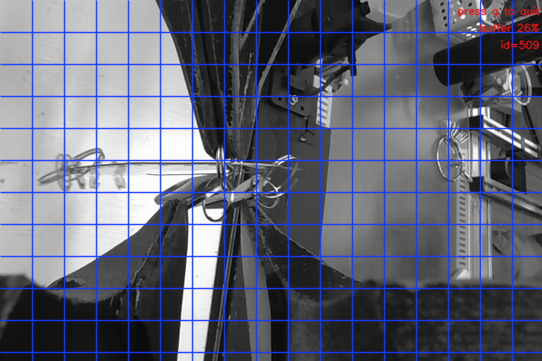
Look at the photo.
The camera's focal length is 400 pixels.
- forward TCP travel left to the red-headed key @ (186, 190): 0.9 cm
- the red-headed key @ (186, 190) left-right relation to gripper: left
